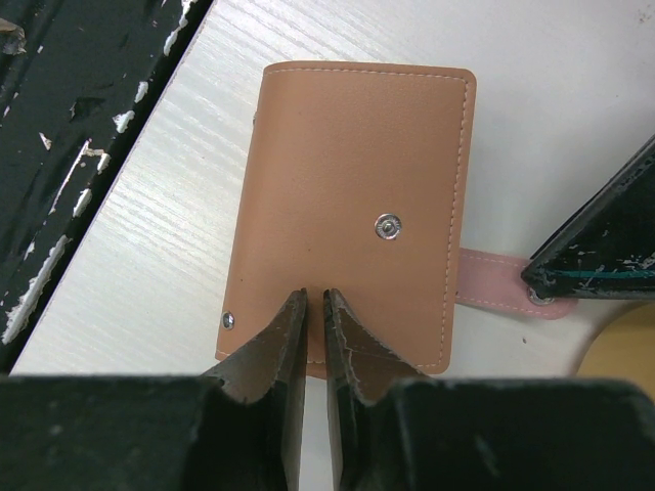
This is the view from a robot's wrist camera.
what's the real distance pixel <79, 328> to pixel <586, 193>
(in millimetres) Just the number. 206
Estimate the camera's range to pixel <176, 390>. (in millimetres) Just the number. 35
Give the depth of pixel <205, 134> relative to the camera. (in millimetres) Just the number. 163
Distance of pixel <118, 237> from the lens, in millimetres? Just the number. 164
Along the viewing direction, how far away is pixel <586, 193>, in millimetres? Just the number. 178
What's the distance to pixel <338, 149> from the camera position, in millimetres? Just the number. 147
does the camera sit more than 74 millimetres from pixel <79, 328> yes
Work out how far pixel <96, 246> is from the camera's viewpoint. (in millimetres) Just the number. 164
